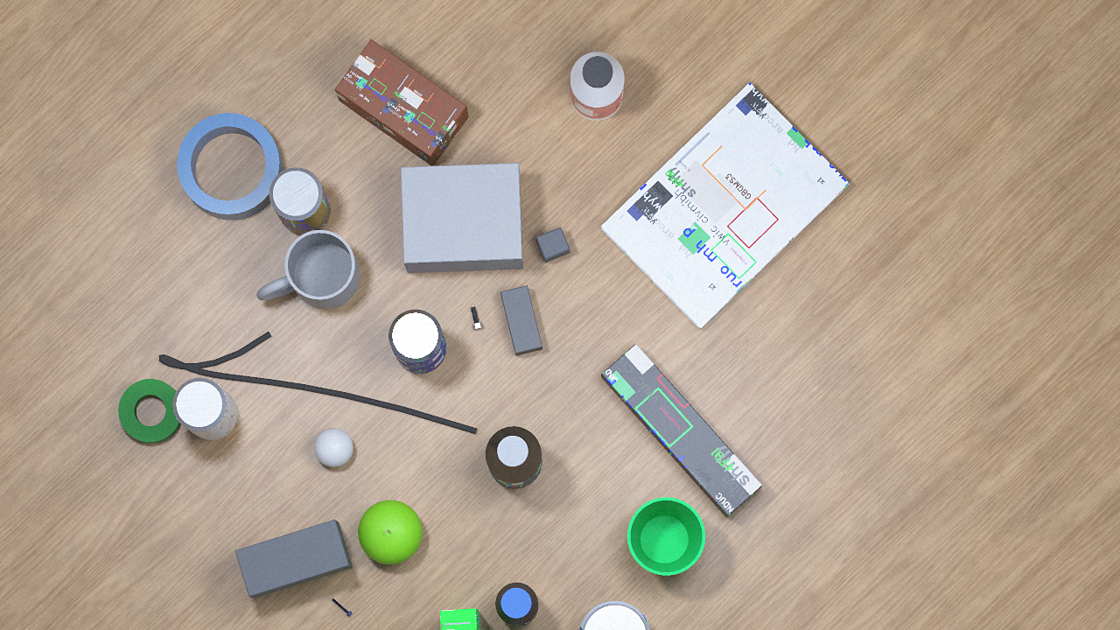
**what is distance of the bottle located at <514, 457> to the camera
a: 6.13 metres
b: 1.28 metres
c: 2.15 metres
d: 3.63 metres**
d

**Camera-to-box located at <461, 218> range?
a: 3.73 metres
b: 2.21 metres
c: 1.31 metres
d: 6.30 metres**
a

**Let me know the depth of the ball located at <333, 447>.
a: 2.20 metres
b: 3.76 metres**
b

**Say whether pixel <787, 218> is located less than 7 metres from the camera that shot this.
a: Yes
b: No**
a

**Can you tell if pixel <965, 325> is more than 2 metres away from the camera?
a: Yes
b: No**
a

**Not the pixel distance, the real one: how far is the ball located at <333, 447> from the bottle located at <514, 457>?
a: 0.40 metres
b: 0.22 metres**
b

